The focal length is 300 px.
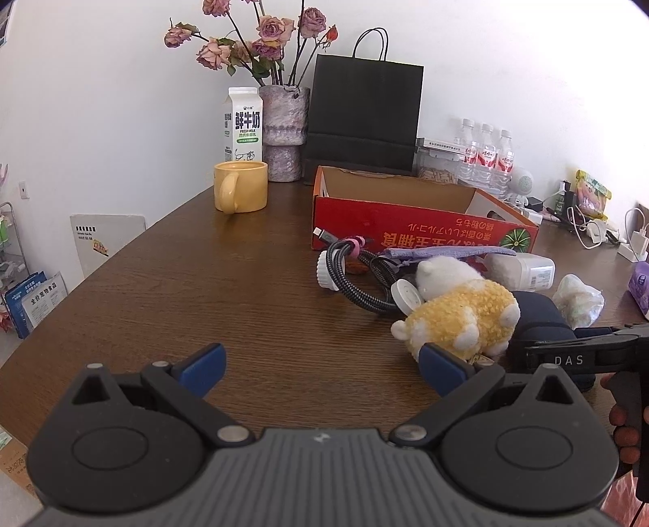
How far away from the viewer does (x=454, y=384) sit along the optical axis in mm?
101

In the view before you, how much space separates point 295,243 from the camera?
40.6 centimetres

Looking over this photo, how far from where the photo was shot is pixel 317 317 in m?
0.269

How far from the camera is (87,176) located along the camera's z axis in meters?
0.835

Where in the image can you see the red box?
[406,227]

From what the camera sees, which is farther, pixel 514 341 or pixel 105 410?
pixel 514 341

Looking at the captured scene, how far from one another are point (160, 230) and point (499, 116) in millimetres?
892

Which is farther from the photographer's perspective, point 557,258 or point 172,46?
point 172,46

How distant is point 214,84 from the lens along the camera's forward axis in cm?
70.1

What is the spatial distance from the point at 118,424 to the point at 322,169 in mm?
545

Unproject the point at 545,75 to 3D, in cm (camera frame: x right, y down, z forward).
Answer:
(68.7, -60.4, 59.0)

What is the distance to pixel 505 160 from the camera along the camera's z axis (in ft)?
2.293

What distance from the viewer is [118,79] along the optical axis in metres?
0.675

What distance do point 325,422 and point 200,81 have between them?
0.899 meters

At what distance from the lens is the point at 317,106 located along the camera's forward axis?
2.076ft

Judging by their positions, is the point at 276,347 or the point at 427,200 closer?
the point at 276,347

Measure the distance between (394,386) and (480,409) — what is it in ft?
0.458

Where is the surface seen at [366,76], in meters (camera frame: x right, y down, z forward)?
(0.102, -0.452, 0.593)
